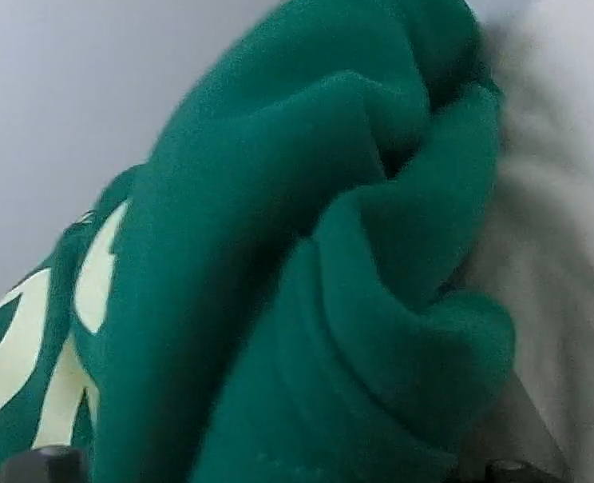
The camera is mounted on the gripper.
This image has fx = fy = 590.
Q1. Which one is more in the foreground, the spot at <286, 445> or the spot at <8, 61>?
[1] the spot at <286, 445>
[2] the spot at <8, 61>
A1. [1] the spot at <286, 445>

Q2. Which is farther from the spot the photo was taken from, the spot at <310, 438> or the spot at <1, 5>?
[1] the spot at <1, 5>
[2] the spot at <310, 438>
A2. [1] the spot at <1, 5>

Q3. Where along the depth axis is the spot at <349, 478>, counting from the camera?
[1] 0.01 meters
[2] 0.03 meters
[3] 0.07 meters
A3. [3] 0.07 meters

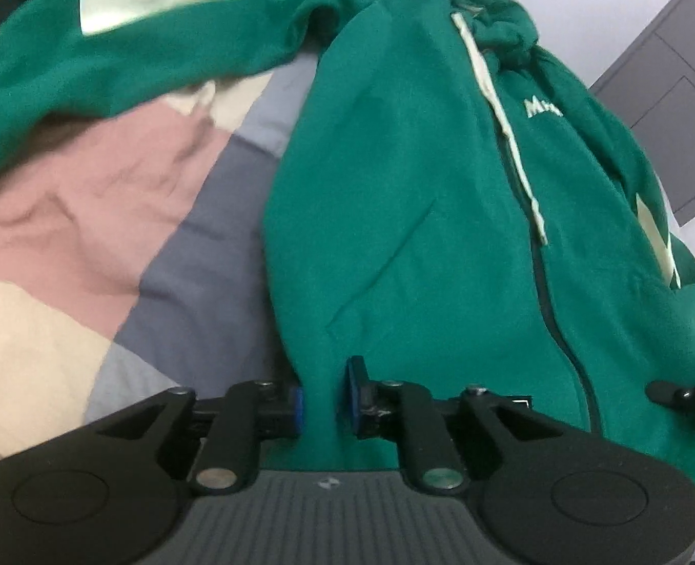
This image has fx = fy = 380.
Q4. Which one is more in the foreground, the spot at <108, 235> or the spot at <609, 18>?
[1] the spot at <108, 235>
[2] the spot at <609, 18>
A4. [1] the spot at <108, 235>

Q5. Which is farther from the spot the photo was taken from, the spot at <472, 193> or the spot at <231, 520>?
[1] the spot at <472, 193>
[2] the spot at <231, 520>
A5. [1] the spot at <472, 193>

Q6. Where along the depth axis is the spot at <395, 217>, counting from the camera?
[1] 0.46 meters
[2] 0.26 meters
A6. [2] 0.26 meters

